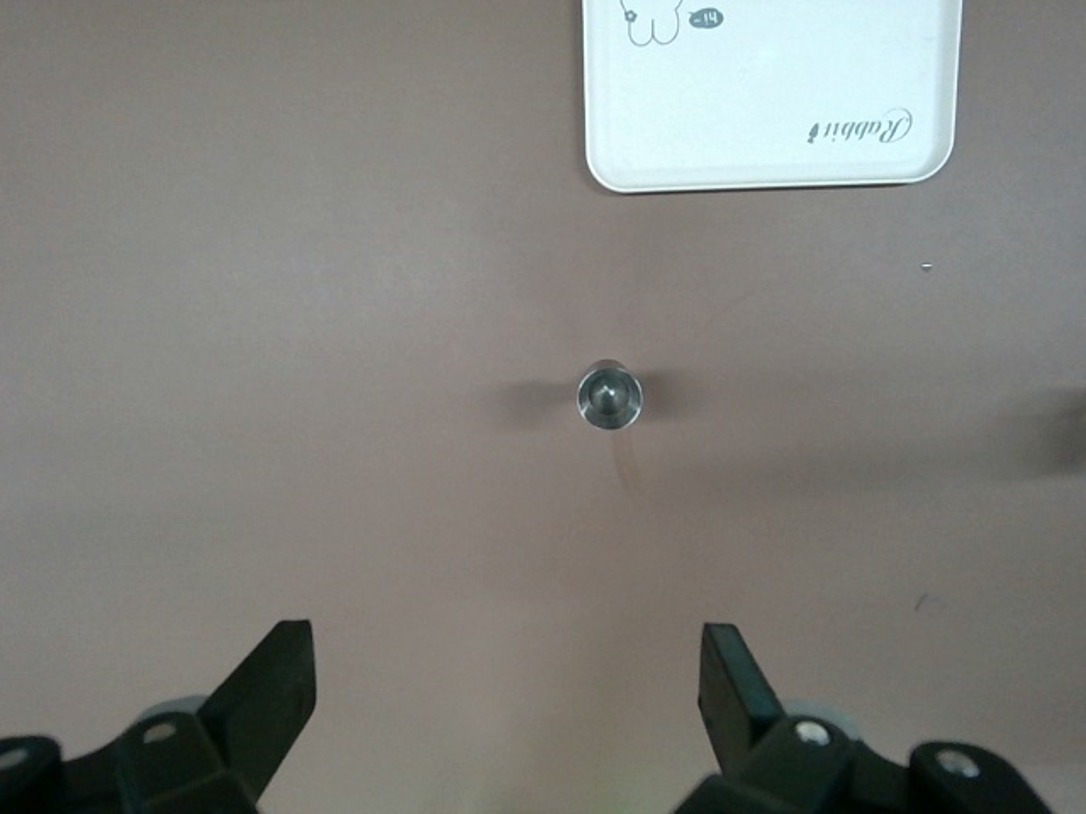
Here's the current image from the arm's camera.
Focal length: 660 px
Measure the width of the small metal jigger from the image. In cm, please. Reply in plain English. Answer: Close to 5.9 centimeters.
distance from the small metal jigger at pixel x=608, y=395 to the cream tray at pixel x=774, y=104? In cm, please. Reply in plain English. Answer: Roughly 28.7 centimeters.
